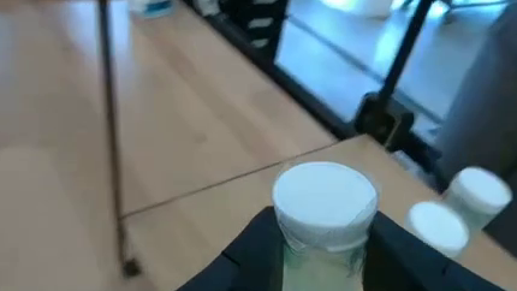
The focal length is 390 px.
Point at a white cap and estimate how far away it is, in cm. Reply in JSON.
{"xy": [325, 194], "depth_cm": 9.7}
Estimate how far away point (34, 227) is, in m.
0.241
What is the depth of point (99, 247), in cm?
24.2
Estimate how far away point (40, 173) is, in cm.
27.3
